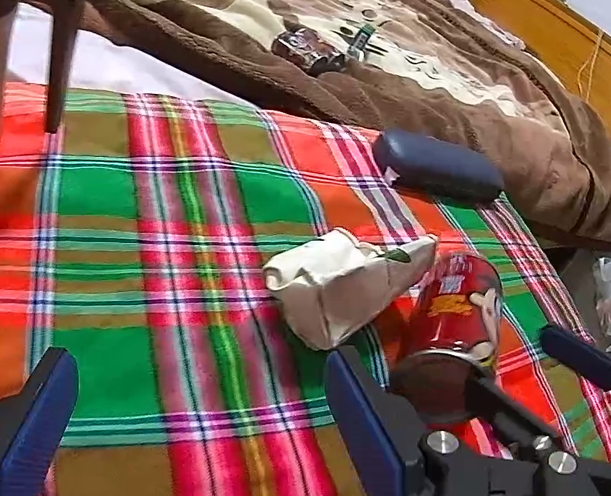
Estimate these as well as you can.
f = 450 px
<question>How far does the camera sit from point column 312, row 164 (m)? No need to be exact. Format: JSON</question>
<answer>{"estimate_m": 0.32}</answer>
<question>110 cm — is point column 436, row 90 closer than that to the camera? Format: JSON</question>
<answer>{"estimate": true}</answer>
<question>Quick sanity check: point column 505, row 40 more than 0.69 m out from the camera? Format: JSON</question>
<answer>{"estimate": true}</answer>
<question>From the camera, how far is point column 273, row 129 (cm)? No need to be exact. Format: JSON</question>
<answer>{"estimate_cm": 33}</answer>
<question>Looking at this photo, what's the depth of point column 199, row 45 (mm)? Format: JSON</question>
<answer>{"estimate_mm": 469}</answer>
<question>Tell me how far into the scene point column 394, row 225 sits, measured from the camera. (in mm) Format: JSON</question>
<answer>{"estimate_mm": 307}</answer>
